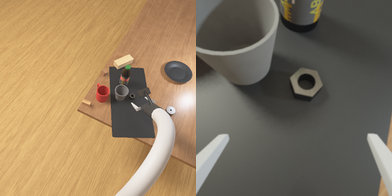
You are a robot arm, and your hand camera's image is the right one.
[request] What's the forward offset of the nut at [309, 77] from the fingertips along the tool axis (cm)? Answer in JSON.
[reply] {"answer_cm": 10.6}
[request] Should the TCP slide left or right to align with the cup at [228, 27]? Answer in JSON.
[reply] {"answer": "left"}
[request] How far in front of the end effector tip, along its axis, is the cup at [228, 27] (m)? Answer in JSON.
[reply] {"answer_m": 0.113}
